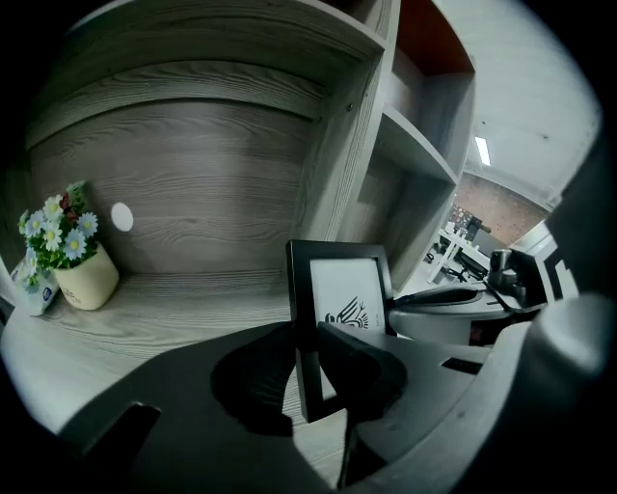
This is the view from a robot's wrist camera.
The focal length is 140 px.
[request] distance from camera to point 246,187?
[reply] 202 millimeters.
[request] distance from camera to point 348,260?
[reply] 130 millimeters.
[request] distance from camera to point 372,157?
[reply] 249 millimeters.
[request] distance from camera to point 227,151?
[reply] 166 millimeters.
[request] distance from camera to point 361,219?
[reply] 325 millimeters.
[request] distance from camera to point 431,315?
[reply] 88 millimeters.
